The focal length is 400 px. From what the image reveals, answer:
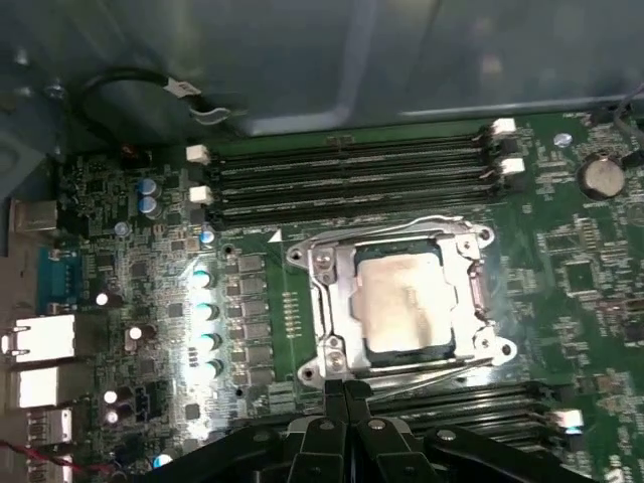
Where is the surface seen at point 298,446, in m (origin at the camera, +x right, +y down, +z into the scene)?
(-0.006, 0.054, 0.107)

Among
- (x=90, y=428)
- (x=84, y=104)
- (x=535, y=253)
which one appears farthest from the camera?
(x=535, y=253)

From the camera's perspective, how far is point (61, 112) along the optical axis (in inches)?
6.20

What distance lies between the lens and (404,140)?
0.669 feet

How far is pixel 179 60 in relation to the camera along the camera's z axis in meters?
0.15

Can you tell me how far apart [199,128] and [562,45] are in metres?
0.16

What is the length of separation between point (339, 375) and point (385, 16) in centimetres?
14.5

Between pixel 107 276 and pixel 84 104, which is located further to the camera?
pixel 107 276

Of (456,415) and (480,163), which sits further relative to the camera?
(480,163)

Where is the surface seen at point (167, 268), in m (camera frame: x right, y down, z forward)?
(-0.072, 0.011, 0.190)

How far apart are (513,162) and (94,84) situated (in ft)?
0.59

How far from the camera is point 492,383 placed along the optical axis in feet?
0.61

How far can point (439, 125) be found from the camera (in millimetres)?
207

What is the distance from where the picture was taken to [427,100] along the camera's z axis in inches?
7.52

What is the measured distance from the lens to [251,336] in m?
0.18

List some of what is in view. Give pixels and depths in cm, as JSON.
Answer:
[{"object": "silvery cpu cover", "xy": [327, 292], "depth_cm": 18.6}]

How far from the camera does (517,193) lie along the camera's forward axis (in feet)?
0.67

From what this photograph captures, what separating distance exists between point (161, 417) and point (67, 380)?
0.138 feet
